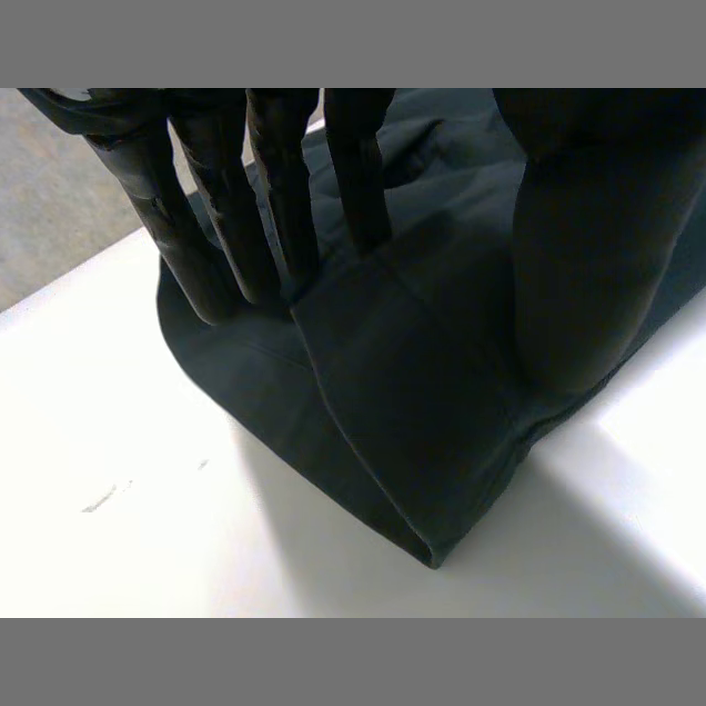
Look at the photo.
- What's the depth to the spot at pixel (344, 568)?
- 0.122 m
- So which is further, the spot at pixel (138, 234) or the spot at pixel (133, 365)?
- the spot at pixel (138, 234)
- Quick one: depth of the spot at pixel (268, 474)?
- 0.157 m
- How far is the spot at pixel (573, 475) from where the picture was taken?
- 0.126 m
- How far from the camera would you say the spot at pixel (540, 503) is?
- 0.123 m
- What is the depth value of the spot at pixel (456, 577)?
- 0.114 m
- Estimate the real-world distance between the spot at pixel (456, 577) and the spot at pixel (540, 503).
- 0.032 m
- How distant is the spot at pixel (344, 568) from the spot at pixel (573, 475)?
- 0.071 m
